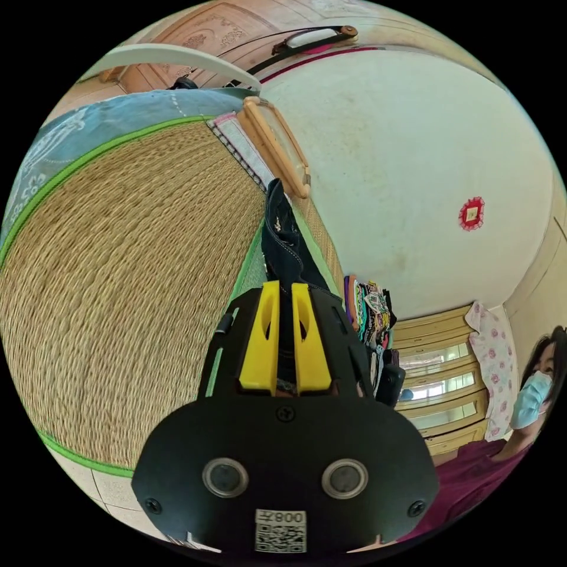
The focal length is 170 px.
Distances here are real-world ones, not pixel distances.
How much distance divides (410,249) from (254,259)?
4.516ft

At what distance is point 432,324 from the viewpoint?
6.288ft

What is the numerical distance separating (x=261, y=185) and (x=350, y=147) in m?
0.635

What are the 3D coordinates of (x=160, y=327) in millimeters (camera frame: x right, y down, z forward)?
(-155, 48, 166)

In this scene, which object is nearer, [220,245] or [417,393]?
[220,245]

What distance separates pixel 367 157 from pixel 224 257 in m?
0.933

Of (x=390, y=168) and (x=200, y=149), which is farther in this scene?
(x=390, y=168)

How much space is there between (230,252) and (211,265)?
58mm

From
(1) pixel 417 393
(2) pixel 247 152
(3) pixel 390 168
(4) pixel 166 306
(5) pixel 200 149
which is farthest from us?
(1) pixel 417 393

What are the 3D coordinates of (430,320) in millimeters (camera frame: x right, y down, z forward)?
(2195, 486, 1959)

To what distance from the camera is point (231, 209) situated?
32.3cm

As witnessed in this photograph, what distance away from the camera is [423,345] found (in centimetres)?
184.8

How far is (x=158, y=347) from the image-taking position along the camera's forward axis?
6.21 inches

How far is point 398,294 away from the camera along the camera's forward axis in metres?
1.706

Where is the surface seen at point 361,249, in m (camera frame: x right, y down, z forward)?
(0.600, -0.315, 1.255)

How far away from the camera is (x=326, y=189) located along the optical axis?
88.9 cm

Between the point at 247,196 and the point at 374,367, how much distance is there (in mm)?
1427

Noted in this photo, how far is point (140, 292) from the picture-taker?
14.9 cm

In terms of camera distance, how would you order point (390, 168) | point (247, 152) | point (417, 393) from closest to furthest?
point (247, 152) < point (390, 168) < point (417, 393)

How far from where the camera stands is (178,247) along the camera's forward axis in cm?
20.6

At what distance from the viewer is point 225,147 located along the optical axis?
313mm

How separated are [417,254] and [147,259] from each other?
5.476ft

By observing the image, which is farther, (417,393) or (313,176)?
(417,393)
